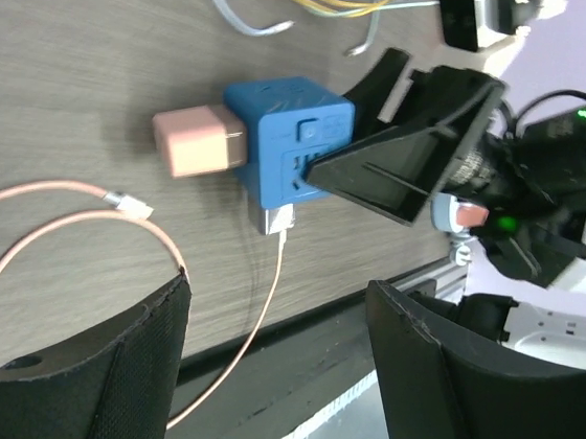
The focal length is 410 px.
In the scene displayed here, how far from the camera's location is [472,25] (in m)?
0.268

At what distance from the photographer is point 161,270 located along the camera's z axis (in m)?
0.263

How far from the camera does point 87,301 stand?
22.7 cm

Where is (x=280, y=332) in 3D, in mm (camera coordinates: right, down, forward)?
(-11, 105, 379)

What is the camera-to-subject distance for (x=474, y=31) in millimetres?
269

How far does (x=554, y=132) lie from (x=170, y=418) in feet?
1.090

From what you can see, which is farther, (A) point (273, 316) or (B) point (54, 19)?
(A) point (273, 316)

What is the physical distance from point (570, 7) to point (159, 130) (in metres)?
0.788

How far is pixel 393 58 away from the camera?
0.301 m

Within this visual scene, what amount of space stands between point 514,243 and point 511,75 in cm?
56.5

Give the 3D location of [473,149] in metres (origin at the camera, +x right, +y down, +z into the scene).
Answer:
(0.125, -0.048, 0.285)

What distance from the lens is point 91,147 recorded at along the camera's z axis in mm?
217

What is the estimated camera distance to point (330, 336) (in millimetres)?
447

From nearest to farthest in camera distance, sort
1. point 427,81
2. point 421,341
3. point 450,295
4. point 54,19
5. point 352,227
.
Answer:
point 421,341, point 54,19, point 427,81, point 352,227, point 450,295

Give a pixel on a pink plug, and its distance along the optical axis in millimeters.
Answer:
(192, 141), 211 millimeters

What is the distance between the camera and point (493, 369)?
0.202 feet

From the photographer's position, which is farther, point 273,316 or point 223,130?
point 273,316

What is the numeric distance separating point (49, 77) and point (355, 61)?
0.285m
